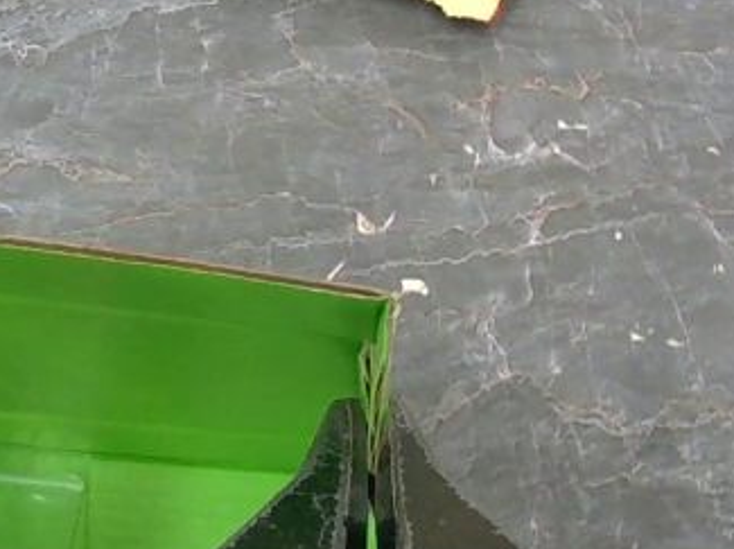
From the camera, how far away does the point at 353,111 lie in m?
0.285

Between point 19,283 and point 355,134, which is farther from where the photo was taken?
point 355,134

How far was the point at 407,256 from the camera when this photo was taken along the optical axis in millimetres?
260

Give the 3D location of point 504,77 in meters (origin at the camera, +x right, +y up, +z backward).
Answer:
(0.045, 0.064, -0.290)

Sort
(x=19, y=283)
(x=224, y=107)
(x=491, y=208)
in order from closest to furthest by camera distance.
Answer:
(x=19, y=283) < (x=491, y=208) < (x=224, y=107)

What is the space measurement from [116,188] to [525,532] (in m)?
0.158

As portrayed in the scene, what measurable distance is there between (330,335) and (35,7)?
0.217 meters

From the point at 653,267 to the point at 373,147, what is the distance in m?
0.092

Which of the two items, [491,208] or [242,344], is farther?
[491,208]

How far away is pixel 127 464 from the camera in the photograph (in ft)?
0.727

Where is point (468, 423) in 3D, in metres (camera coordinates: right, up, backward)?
(0.027, -0.040, -0.235)

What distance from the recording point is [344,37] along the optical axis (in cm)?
30.0

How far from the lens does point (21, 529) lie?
0.215m

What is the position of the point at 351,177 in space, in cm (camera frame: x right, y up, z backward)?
(-0.5, 3.0, -27.3)

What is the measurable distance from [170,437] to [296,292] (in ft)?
0.267

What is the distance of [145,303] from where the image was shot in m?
0.148

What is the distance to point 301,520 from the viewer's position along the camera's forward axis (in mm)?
95

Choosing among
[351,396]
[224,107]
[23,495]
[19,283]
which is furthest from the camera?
[224,107]

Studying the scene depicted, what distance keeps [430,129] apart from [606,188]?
0.058 metres

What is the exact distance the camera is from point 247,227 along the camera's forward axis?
266mm

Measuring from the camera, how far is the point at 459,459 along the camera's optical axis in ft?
0.755

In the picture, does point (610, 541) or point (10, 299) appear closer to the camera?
point (10, 299)

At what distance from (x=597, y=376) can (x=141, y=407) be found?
0.123m
